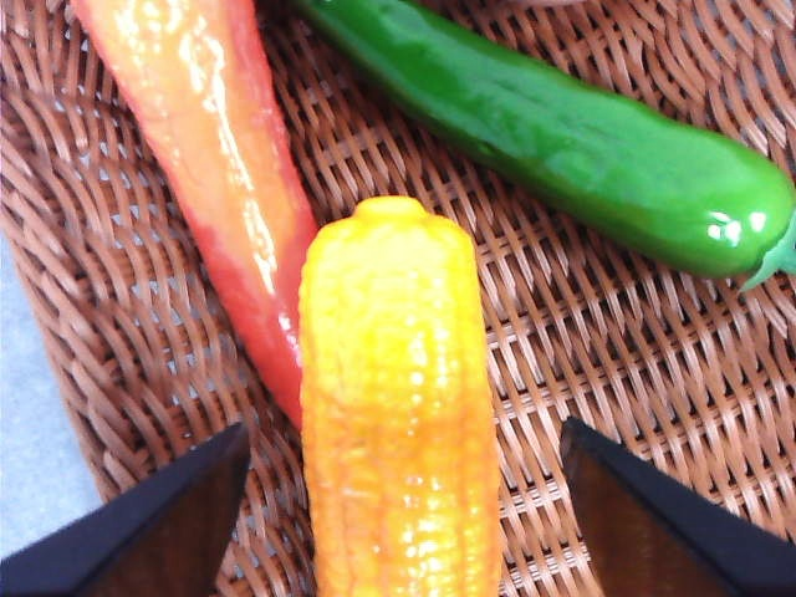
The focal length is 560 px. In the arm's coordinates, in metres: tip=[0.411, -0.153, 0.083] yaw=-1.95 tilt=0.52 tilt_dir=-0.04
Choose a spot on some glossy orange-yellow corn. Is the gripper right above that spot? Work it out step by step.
Glossy orange-yellow corn: at (398, 411)
Where the gripper would land: (411, 434)
Offset right in the image ~ -0.003 m
Offset up in the image ~ 0.005 m
Image right, in the arm's axes = (cos(yaw), sin(yaw)) = (cos(-1.95), sin(-1.95)) = (-0.370, -0.929)
Image up, in the arm's axes = (-sin(yaw), cos(yaw)) = (0.929, -0.370)
Move = offset right * image right + offset up * image up = -0.003 * (-0.370, -0.929) + 0.005 * (0.929, -0.370) = (0.006, 0.001) m
New position = tip + move = (0.411, -0.153) + (0.006, 0.001) = (0.417, -0.152) m
Distance to move = sqrt(0.006**2 + 0.001**2) = 0.006 m
Lined up (within 0.02 m)? 0.006 < 0.02, so yes
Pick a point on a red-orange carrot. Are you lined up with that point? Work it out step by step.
Red-orange carrot: at (218, 161)
Where the gripper would land: (411, 434)
Offset right in the image ~ -0.047 m
Offset up in the image ~ 0.065 m
Image right, in the arm's axes = (cos(yaw), sin(yaw)) = (cos(-1.95), sin(-1.95)) = (-0.370, -0.929)
Image up, in the arm's axes = (-sin(yaw), cos(yaw)) = (0.929, -0.370)
Move = offset right * image right + offset up * image up = -0.047 * (-0.370, -0.929) + 0.065 * (0.929, -0.370) = (0.078, 0.020) m
New position = tip + move = (0.411, -0.153) + (0.078, 0.020) = (0.489, -0.133) m
Distance to move = sqrt(0.078**2 + 0.020**2) = 0.081 m
Lined up (within 0.02 m)? 0.081 >= 0.02, so no
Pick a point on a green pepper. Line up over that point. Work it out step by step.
Green pepper: at (560, 138)
Where the gripper would land: (411, 434)
Offset right in the image ~ 0.035 m
Offset up in the image ~ 0.070 m
Image right, in the arm's axes = (cos(yaw), sin(yaw)) = (cos(-1.95), sin(-1.95)) = (-0.370, -0.929)
Image up, in the arm's axes = (-sin(yaw), cos(yaw)) = (0.929, -0.370)
Move = offset right * image right + offset up * image up = 0.035 * (-0.370, -0.929) + 0.070 * (0.929, -0.370) = (0.052, -0.058) m
New position = tip + move = (0.411, -0.153) + (0.052, -0.058) = (0.463, -0.211) m
Distance to move = sqrt(0.052**2 + (-0.058)**2) = 0.078 m
Lined up to begin with (within 0.02 m)? 0.078 >= 0.02, so no
